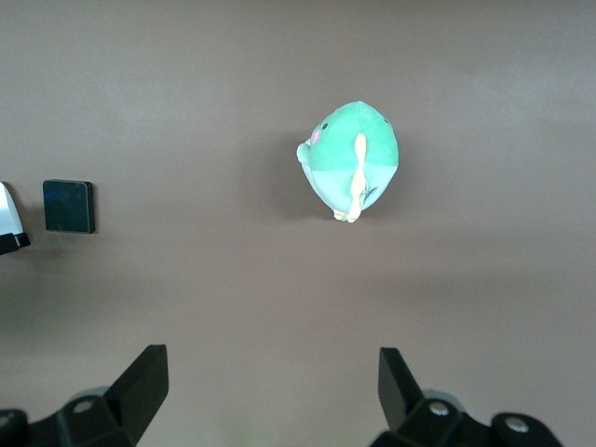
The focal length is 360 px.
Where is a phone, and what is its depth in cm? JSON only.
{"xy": [70, 206], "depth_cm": 57.7}
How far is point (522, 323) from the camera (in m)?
0.61
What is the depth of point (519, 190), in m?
0.57
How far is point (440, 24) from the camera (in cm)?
52.5
